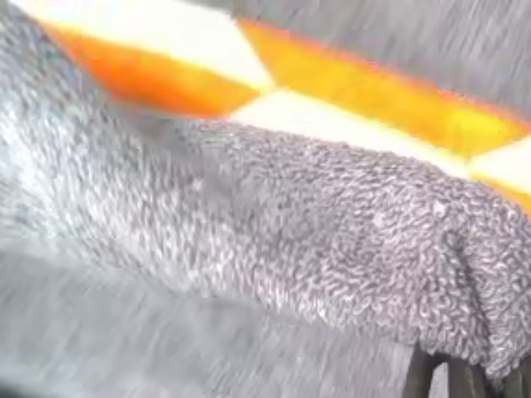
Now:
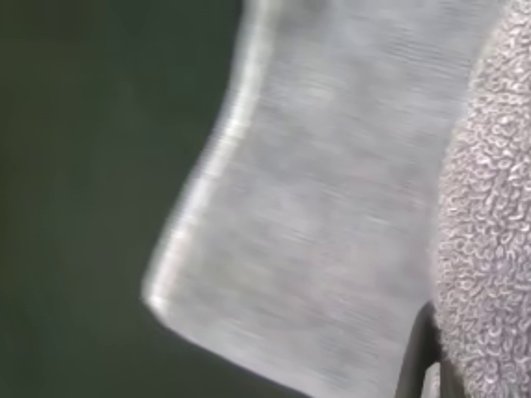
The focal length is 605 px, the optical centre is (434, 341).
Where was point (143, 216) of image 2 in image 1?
out of view
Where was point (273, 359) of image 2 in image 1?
out of view
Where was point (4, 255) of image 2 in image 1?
out of view
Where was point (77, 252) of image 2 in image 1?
out of view
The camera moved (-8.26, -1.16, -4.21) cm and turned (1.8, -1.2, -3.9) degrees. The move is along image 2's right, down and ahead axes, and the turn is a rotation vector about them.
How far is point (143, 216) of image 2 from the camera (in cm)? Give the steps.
Match in image 1: out of view, so can't triangulate
Depth: about 24.1 cm
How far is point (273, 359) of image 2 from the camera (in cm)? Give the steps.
Match in image 1: out of view, so can't triangulate
Depth: about 23.7 cm
